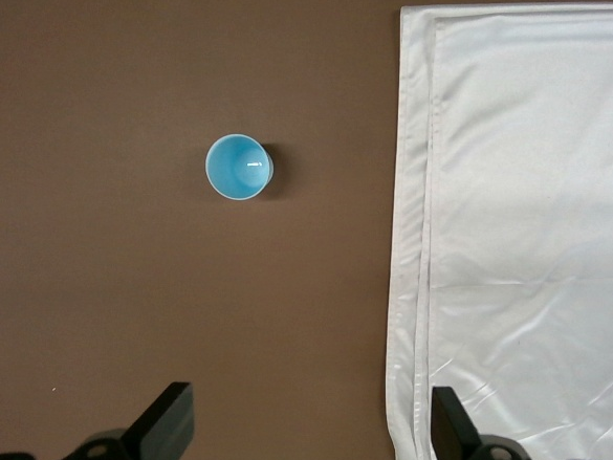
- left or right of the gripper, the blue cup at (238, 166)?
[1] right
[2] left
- [2] left
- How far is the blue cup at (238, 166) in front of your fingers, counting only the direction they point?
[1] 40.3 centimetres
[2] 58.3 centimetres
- [1] 40.3 centimetres
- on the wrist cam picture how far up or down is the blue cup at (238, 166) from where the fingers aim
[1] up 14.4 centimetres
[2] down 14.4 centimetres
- [1] up 14.4 centimetres
